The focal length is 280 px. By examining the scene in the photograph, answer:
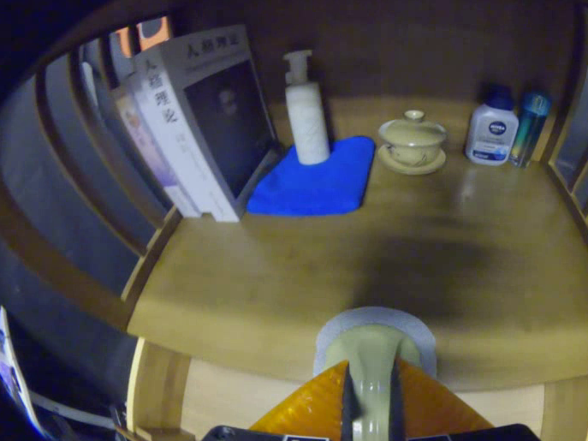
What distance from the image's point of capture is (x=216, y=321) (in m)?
0.24

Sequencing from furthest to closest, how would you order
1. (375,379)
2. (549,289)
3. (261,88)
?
(261,88) → (549,289) → (375,379)

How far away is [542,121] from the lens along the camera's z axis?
0.731ft

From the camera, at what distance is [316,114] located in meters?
0.33

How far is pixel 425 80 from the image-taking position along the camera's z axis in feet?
0.91

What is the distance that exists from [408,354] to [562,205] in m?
0.31

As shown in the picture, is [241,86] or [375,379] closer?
[375,379]

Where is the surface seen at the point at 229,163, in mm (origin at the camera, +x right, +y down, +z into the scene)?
(-79, -78, 317)

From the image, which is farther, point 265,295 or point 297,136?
point 297,136

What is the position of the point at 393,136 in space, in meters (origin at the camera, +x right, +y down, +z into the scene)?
(0.110, -0.117, 0.298)

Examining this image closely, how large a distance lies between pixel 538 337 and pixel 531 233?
136 mm

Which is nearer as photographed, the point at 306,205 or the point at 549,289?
the point at 549,289

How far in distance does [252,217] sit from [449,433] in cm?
31.5

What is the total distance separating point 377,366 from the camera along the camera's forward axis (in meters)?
0.11

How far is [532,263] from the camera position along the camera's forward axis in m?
0.19

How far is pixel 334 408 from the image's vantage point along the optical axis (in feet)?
0.26

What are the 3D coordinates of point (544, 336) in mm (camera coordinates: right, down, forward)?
(203, 109, 137)

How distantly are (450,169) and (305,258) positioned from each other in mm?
232

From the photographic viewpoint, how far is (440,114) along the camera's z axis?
0.31 metres

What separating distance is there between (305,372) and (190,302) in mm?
151

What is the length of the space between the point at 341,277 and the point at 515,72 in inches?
14.10

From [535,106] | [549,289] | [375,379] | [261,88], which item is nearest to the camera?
[375,379]

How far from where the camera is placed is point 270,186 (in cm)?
33.9
